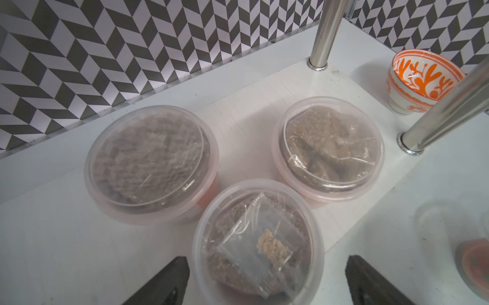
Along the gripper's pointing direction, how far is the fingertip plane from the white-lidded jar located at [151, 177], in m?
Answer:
0.028 m
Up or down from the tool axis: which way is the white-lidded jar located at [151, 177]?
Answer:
up
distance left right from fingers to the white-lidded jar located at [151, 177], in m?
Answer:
left by 0.066 m
